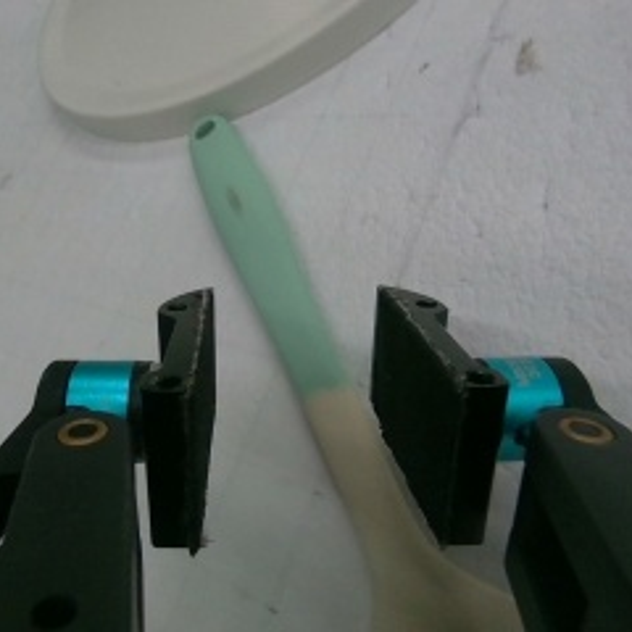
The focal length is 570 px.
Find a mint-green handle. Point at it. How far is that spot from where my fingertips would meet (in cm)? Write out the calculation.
Where the fingertips would meet: pixel (282, 348), depth ≈ 11.2 cm
Mint-green handle: pixel (259, 222), depth ≈ 15.4 cm
Forward = object depth − fingertip depth = 15.4 − 11.2 = 4.2 cm
Right of the fingertips ≈ -0.3 cm
Down from the fingertips ≈ -3.1 cm
Straight-line distance = √(forward² + right² + down²) = √(4.2² + (-0.3)² + (-3.1)²) = 5.2 cm
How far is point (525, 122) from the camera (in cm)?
12.7
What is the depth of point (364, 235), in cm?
13.6
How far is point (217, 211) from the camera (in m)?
0.164
